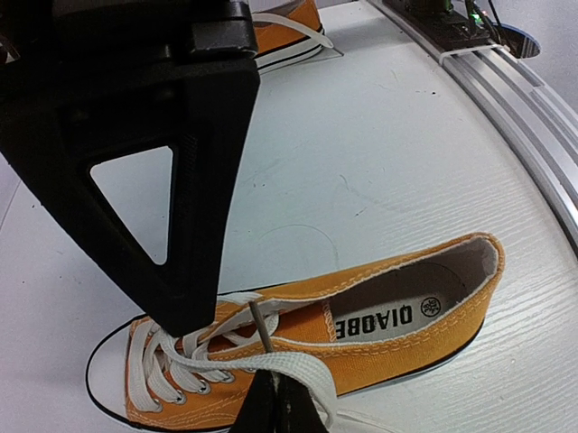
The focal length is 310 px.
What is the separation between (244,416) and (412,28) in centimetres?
42.2

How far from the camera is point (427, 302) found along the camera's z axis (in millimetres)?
147

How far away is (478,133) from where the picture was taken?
0.222 m

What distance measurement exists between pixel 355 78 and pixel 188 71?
284 millimetres

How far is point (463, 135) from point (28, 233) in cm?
54.0

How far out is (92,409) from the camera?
17.9 cm

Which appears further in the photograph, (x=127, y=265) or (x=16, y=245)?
(x=16, y=245)

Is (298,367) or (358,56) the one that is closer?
(298,367)

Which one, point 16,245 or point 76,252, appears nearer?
point 76,252

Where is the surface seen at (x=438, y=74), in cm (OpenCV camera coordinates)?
(16.7, -14.5, 27.6)

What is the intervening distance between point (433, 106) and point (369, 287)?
19.1cm

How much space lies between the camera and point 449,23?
292 mm

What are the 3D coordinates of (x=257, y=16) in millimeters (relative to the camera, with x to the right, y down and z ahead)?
(-28, -233, 318)

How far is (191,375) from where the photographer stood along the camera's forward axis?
5.03 inches

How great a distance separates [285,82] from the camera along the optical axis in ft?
1.096

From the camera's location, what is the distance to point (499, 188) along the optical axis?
191 millimetres

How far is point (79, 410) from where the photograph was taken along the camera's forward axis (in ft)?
0.590

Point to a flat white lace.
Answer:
[302,368]
